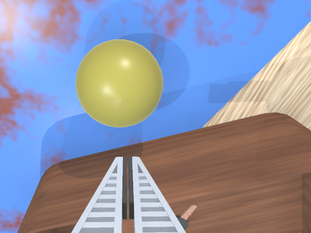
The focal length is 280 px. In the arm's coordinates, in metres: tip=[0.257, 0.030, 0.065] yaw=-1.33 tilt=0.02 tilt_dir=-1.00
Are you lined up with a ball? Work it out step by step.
Ball: at (119, 83)
Going straight down, the gripper lands at: (124, 106)
Offset right in the picture ≈ -0.003 m
Offset up in the picture ≈ 0.016 m
Picture right, in the arm's axes = (cos(yaw), sin(yaw)) = (cos(-1.33), sin(-1.33)) = (0.238, -0.971)
Picture up, in the arm's axes = (-sin(yaw), cos(yaw)) = (0.971, 0.238)
Move = offset right × picture right + offset up × picture up = -0.003 × (0.238, -0.971) + 0.016 × (0.971, 0.238) = (0.015, 0.007) m
Target = tip + move = (0.257, 0.030) + (0.015, 0.007) = (0.272, 0.037) m
Distance to move = √(0.015² + 0.007²) = 0.017 m
Lined up (within 0.02 m)? 0.017 < 0.02, so yes
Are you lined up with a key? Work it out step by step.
Key: at (185, 216)
Going straight down, the gripper lands at: (124, 106)
Offset right in the picture ≈ 0.066 m
Offset up in the picture ≈ -0.152 m
Picture right, in the arm's axes = (cos(yaw), sin(yaw)) = (cos(-1.33), sin(-1.33)) = (0.238, -0.971)
Picture up, in the arm's axes = (-sin(yaw), cos(yaw)) = (0.971, 0.238)
Move = offset right × picture right + offset up × picture up = 0.066 × (0.238, -0.971) + (-0.152) × (0.971, 0.238) = (-0.132, -0.100) m
Target = tip + move = (0.257, 0.030) + (-0.132, -0.100) = (0.125, -0.070) m
Distance to move = √((-0.132)² + (-0.100)²) = 0.166 m
Lined up (within 0.02 m)? 0.166 ≥ 0.02, so no
